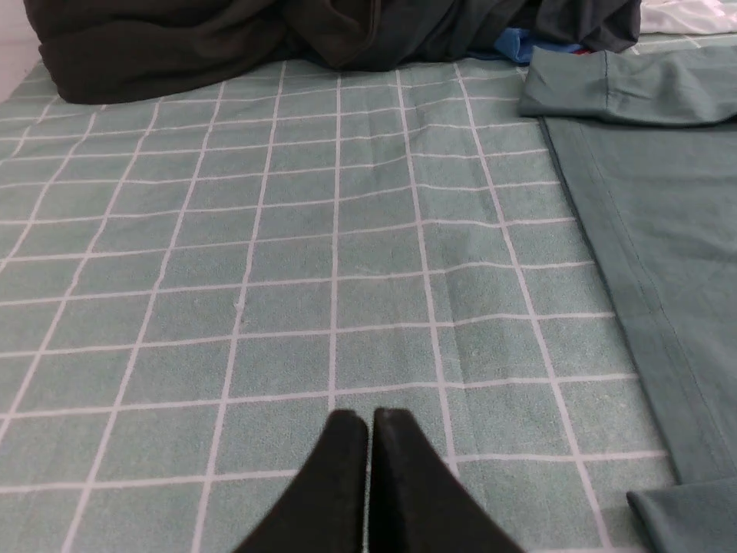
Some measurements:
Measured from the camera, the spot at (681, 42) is 0.57 metres away.
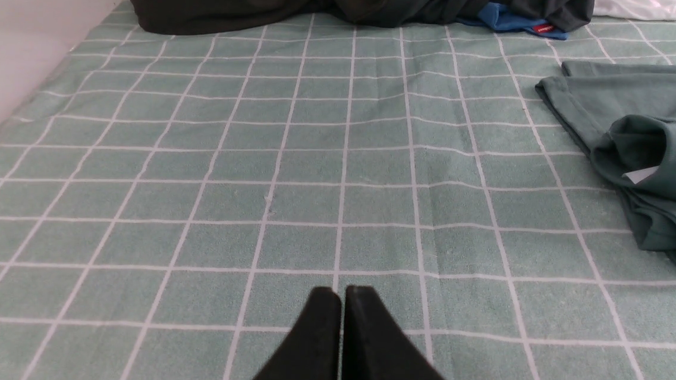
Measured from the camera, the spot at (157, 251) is 0.32 metres away.
